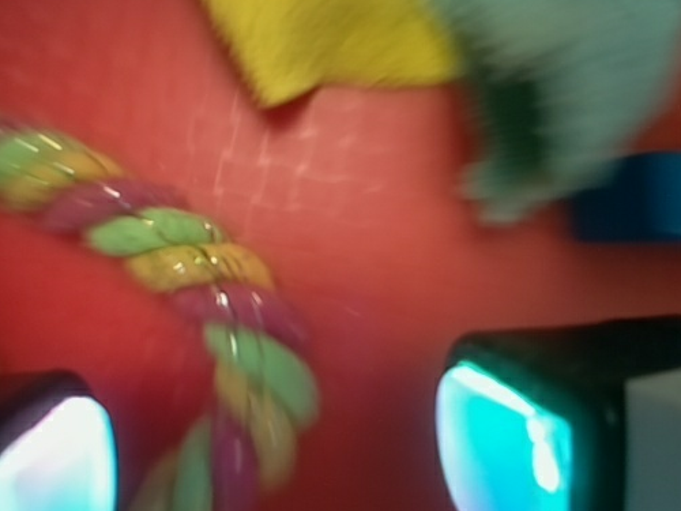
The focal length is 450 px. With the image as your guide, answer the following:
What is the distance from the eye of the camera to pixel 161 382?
9.3cm

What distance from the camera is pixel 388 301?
3.93 inches

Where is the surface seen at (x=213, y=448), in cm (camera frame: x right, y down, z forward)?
(-2.5, 3.9, 8.8)

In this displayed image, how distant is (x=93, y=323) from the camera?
0.301ft

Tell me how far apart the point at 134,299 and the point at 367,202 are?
5.5 cm

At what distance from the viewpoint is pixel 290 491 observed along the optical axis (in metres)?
0.097

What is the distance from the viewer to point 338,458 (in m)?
0.098

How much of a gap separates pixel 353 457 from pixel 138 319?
0.182 feet

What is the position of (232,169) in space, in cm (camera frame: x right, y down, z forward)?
(-2.3, -1.9, 9.6)

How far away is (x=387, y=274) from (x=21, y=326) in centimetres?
8.2

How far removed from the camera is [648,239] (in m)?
0.082

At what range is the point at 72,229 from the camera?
0.292ft

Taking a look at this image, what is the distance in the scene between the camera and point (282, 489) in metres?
0.097

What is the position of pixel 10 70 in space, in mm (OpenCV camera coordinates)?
(-76, -43, 91)

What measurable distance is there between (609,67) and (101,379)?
0.119 metres

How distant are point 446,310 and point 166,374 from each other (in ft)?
0.204

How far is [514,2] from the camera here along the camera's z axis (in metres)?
0.087

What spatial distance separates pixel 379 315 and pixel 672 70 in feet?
0.302
